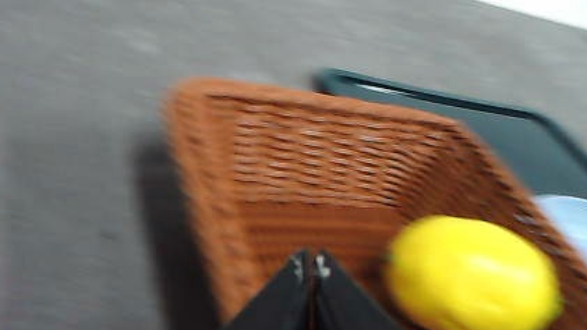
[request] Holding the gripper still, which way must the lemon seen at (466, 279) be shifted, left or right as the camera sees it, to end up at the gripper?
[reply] left
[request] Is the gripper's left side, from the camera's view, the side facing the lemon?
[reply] no
